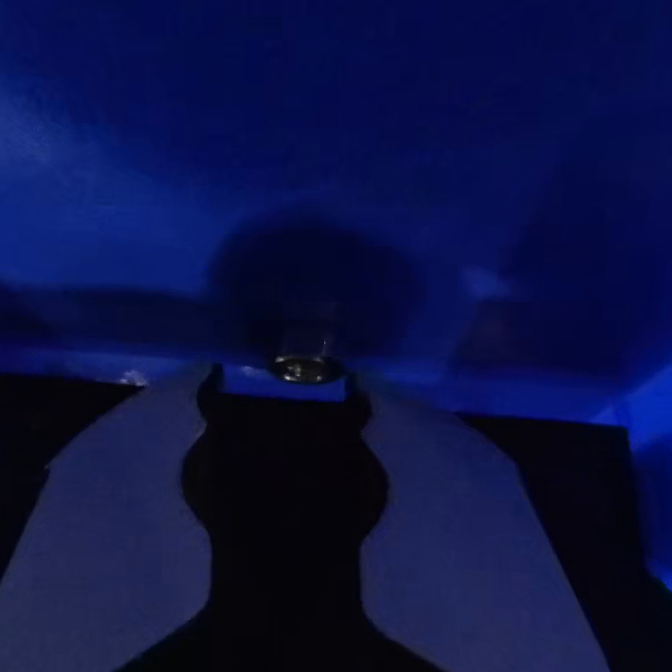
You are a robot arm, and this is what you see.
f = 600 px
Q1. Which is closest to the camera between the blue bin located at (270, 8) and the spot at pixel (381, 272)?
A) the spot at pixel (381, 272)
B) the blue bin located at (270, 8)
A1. B)

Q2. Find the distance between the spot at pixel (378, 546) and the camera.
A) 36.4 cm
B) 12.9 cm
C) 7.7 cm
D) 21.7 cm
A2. C)

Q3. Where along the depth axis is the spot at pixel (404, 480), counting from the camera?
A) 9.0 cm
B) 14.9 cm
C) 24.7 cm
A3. A)

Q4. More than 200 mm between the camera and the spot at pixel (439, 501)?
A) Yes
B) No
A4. B)

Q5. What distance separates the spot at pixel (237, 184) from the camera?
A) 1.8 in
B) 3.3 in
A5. B)

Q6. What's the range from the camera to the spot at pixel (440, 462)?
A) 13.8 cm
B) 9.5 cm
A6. B)

